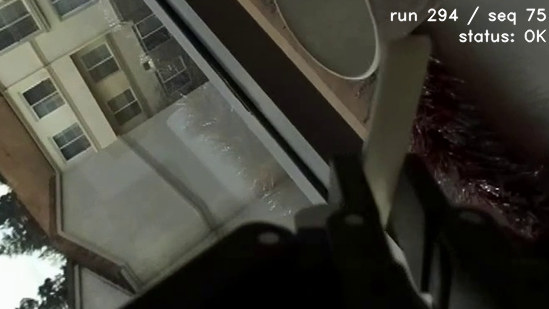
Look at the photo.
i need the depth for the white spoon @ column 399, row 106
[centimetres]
15.3
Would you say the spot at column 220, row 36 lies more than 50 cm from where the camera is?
Yep
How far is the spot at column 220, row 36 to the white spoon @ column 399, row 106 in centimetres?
48.0
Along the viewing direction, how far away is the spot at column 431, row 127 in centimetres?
43.5
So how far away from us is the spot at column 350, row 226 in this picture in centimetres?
12.6
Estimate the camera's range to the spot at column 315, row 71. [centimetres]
56.2
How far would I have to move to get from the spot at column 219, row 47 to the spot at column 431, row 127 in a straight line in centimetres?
26.3
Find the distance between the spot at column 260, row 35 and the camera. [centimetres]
61.1
